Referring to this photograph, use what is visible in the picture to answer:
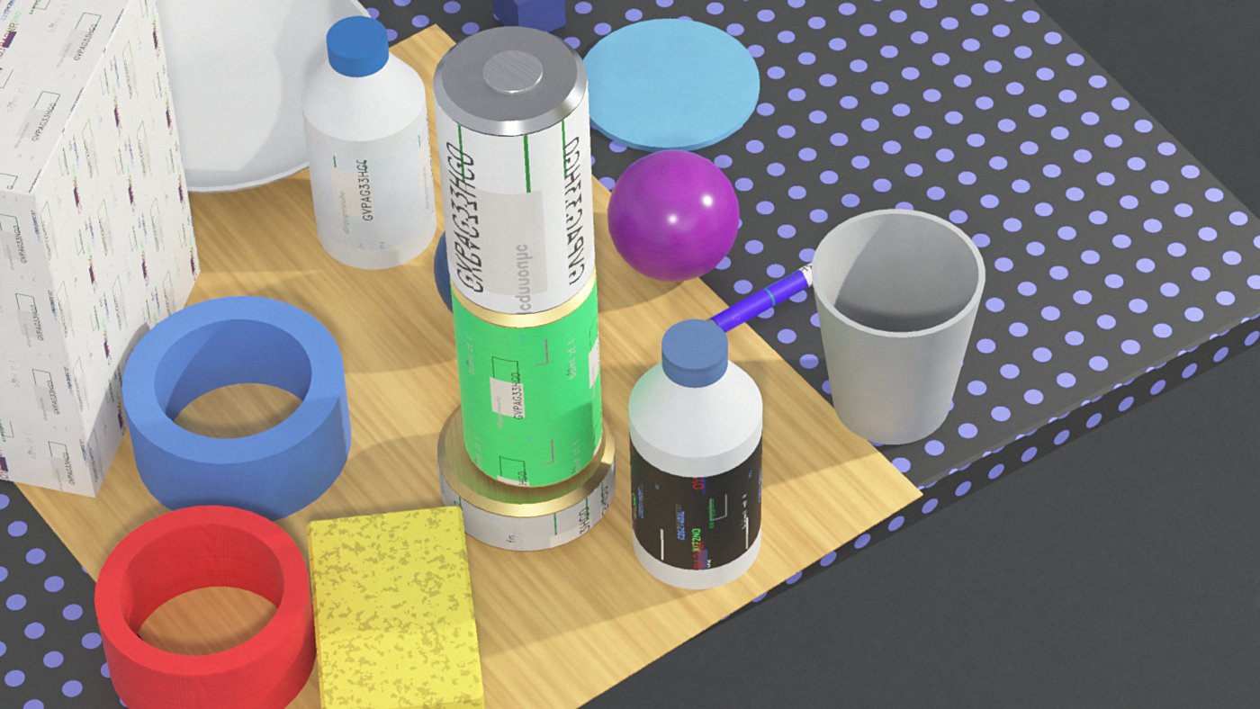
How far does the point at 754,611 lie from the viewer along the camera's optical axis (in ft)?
8.024

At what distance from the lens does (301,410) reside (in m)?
1.719

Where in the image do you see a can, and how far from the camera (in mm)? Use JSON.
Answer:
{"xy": [516, 175], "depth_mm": 1538}

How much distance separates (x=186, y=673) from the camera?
5.312ft

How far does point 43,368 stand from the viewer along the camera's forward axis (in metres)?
1.680

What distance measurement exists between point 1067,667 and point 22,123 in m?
1.023

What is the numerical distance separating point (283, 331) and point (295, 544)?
0.439ft

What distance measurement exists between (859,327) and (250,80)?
417mm

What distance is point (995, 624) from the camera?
7.986 feet

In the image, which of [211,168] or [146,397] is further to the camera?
[211,168]

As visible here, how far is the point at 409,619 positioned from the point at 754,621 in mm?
807

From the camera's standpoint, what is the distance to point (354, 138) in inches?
69.80

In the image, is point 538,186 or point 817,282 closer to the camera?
point 538,186

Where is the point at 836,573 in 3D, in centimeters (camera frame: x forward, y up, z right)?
(246.6, -15.0, 14.1)

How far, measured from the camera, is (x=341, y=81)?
5.799 feet

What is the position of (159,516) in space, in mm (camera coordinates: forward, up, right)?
(1679, -76, -219)

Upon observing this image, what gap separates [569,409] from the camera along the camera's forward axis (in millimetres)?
1664
